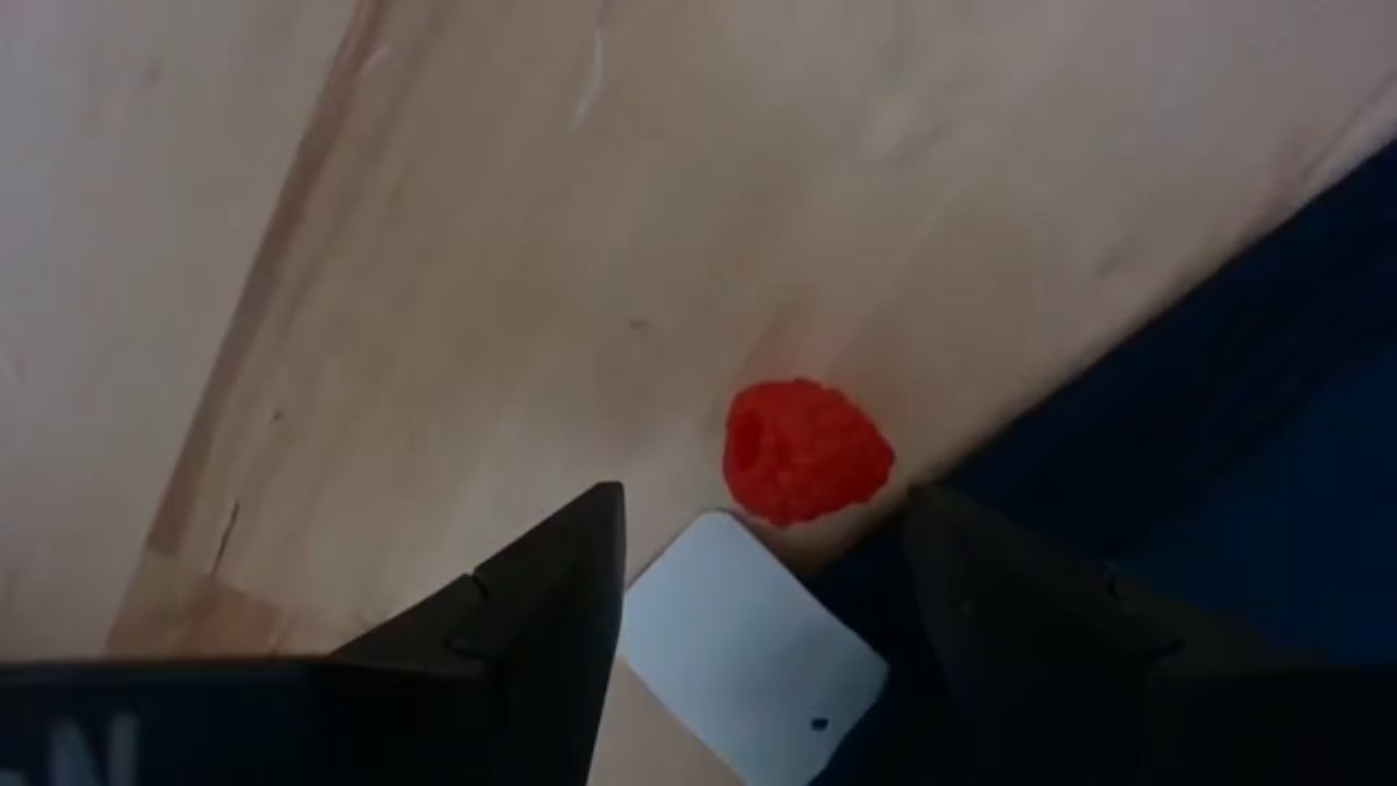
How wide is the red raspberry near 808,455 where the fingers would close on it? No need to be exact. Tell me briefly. Width-wise, the red raspberry near 808,455 comes in at 3cm.
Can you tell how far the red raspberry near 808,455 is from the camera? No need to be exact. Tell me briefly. From where the picture was taken, the red raspberry near 808,455 is about 12cm away.
